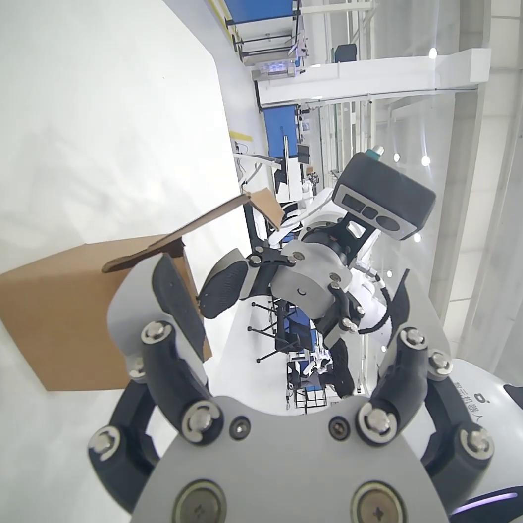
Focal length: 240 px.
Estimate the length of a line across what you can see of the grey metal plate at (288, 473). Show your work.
True span: about 5.8 cm
Opposite edges: (161, 459), (417, 459)
Span in pixels = 417 - 161 = 256 px
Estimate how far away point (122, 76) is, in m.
0.243
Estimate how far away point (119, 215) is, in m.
0.228
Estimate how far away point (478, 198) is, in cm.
385.7
